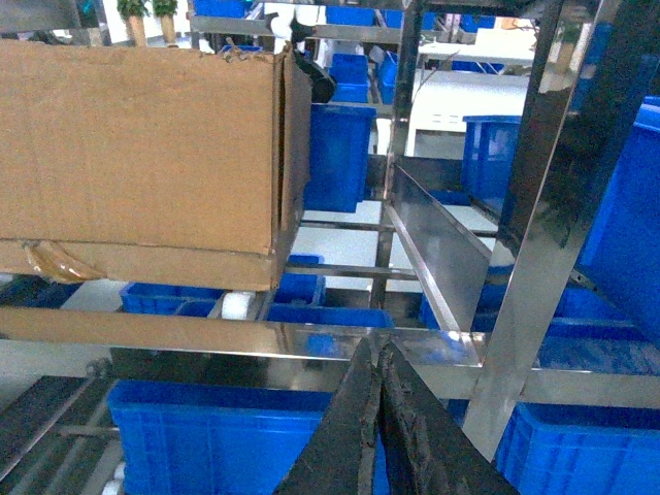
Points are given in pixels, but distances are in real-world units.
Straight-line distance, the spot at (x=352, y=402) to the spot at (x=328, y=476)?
1.6 centimetres
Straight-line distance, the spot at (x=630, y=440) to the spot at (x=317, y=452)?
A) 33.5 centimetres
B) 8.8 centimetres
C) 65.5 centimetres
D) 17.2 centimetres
C
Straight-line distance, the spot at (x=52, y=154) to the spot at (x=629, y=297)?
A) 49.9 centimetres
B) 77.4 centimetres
A
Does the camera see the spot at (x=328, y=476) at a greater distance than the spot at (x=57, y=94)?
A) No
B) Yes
A
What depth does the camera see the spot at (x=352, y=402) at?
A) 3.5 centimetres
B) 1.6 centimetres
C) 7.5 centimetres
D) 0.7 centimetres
C
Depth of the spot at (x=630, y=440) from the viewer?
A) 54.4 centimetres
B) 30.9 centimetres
A
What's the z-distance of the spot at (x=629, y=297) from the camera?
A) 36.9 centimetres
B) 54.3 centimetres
A
